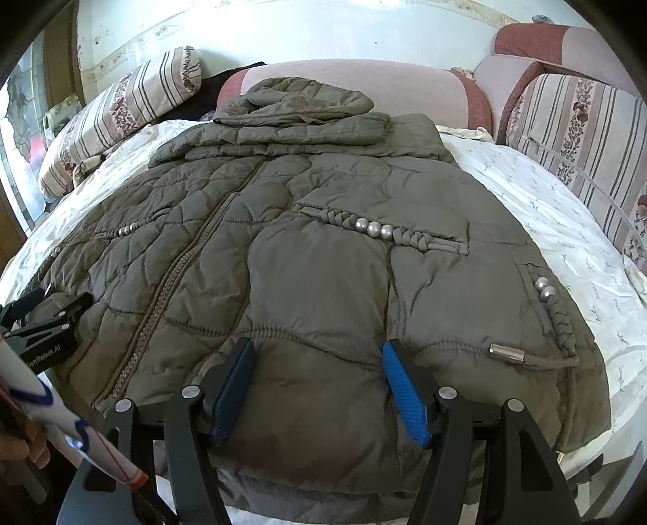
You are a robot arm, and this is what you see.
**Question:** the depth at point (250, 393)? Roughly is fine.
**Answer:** 0.09 metres.

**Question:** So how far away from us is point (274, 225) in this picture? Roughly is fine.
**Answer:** 0.18 metres.

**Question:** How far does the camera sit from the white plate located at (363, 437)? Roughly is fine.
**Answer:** Not found.

